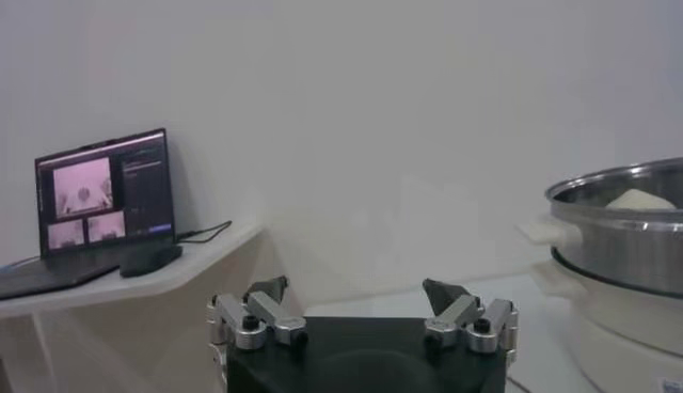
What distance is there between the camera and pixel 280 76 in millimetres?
760

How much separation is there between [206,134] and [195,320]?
1.495 ft

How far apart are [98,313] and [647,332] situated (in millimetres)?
1095

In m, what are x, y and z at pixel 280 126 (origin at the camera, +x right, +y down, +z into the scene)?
(-0.139, -0.157, 0.773)

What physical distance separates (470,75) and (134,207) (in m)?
0.781

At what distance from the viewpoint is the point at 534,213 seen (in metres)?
0.716

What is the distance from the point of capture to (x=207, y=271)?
0.838 metres

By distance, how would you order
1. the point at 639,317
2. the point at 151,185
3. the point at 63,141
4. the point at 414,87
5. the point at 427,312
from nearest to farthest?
the point at 639,317 → the point at 427,312 → the point at 414,87 → the point at 151,185 → the point at 63,141

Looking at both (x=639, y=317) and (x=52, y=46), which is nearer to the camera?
(x=639, y=317)

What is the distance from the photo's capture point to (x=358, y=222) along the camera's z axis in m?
0.772

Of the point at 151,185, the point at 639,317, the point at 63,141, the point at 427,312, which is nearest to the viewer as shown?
the point at 639,317

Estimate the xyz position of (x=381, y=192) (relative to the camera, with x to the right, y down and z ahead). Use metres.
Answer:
(0.082, -0.011, 0.757)

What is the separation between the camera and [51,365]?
94.0 cm

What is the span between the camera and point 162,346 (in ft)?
2.902

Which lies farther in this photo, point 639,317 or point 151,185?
point 151,185

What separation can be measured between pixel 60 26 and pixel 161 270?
708mm

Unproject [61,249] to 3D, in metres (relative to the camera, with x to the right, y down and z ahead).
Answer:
(-0.666, 0.121, 0.821)

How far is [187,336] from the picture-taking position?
2.858 feet

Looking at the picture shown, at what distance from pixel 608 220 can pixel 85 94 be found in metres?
1.042

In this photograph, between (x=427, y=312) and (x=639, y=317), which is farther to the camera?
(x=427, y=312)

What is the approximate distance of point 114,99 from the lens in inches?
32.51

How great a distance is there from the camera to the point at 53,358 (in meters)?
0.936

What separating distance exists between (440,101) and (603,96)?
1.016 ft
